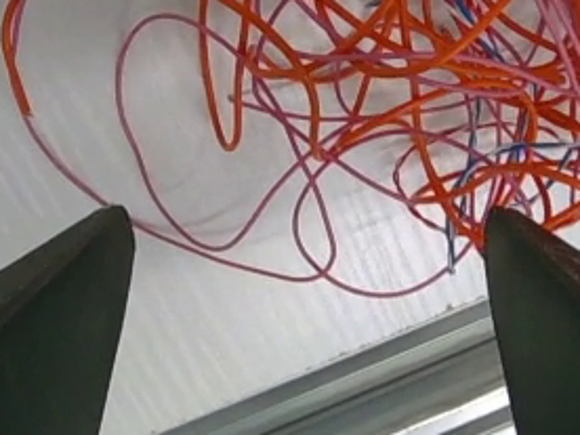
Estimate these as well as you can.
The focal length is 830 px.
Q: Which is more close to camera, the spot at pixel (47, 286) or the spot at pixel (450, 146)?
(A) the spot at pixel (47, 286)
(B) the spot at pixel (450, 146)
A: A
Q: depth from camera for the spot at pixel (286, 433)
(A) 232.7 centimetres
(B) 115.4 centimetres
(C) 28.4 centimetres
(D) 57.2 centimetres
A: C
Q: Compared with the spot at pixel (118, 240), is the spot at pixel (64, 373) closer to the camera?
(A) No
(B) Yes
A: B
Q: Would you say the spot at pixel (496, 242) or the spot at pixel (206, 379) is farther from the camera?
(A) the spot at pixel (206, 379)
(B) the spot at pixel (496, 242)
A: A
